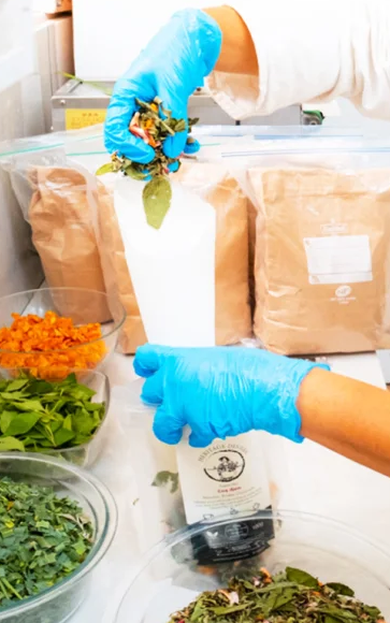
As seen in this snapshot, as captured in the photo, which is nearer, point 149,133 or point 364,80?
point 149,133

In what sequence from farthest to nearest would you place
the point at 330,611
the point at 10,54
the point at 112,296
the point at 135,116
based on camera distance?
the point at 112,296 > the point at 135,116 > the point at 330,611 > the point at 10,54

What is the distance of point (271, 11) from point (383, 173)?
38cm

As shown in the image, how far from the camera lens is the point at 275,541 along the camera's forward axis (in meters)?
1.07

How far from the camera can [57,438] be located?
119 centimetres

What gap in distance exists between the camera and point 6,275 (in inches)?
67.2

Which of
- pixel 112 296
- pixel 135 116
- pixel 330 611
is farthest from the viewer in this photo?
pixel 112 296

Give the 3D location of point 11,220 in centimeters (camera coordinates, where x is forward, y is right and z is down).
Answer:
(172, -38, -19)

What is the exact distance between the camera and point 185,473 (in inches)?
40.9

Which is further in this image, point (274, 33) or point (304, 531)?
point (274, 33)

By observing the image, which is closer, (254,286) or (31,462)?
(31,462)

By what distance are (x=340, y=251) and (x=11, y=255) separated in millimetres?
673

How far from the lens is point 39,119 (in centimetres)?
191

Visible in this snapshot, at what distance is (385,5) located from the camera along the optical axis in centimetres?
132

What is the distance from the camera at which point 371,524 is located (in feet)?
3.80

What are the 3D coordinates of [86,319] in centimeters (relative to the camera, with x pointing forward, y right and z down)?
(161, -21, 1)

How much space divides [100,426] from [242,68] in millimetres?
624

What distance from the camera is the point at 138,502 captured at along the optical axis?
1.10 meters

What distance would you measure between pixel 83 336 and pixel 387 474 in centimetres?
60

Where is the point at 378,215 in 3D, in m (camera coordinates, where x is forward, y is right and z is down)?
(1.53, 0.34, -0.18)

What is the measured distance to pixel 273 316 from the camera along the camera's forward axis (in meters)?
1.56

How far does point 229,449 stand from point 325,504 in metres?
0.24

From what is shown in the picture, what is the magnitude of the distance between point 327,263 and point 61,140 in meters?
0.55
